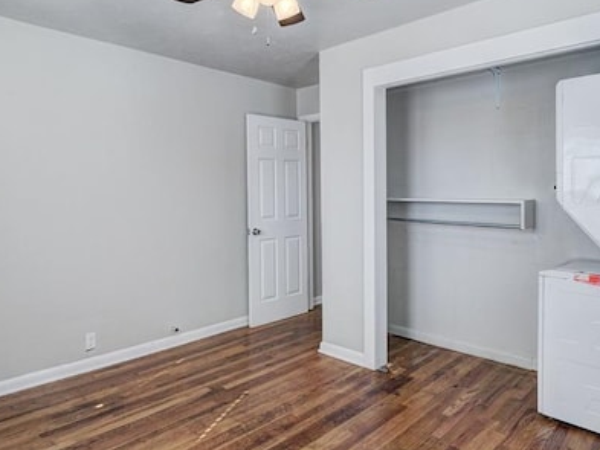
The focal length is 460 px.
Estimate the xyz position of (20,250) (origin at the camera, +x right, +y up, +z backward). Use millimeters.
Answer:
(-1928, -174, -3146)

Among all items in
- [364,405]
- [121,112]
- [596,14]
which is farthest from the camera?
[121,112]

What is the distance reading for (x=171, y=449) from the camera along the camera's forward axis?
2.46m

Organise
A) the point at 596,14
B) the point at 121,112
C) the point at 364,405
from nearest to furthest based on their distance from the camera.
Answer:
the point at 596,14 → the point at 364,405 → the point at 121,112

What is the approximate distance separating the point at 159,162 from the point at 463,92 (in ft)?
8.61

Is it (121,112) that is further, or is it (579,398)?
(121,112)

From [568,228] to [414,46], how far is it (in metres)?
1.68

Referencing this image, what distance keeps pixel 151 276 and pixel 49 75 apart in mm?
1741

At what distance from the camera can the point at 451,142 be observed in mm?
3826

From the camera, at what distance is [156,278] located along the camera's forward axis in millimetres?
3917

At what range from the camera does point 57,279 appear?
3333mm

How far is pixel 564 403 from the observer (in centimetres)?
265

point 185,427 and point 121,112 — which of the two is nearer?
point 185,427

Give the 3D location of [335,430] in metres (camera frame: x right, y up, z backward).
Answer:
(0.20, -1.16, -2.63)

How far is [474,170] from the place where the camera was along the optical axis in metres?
3.70

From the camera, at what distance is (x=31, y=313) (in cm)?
321

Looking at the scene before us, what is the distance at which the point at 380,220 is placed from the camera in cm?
349

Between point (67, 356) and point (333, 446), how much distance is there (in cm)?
213

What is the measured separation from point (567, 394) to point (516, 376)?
2.46 ft

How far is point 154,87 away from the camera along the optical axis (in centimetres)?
383

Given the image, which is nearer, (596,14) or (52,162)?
(596,14)

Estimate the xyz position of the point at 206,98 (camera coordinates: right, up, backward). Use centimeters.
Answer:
(-87, 119, -421)

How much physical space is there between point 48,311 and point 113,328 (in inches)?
20.8
